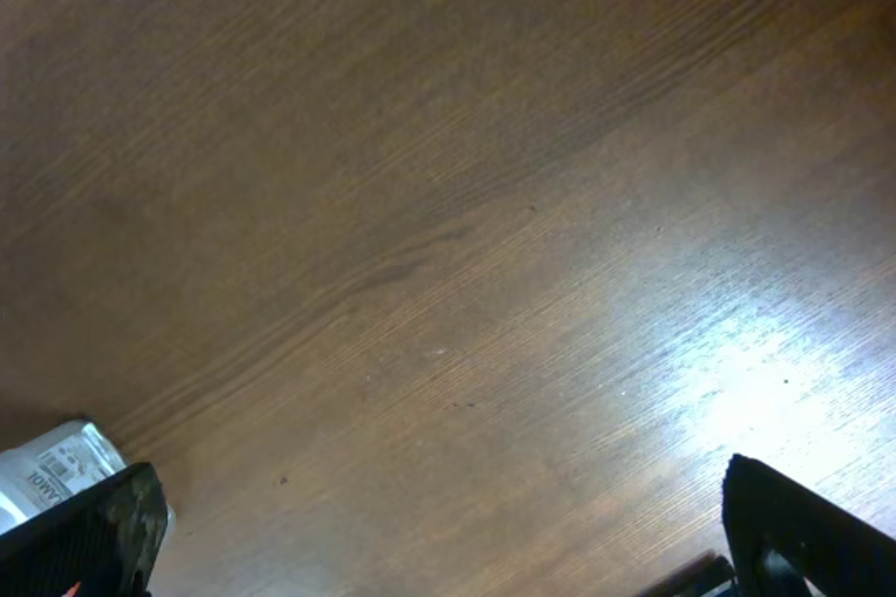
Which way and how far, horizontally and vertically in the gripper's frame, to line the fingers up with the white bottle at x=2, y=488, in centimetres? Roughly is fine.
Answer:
Left by 24 centimetres, down by 15 centimetres.
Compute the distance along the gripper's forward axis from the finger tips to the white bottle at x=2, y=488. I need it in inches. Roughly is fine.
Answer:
6 inches.
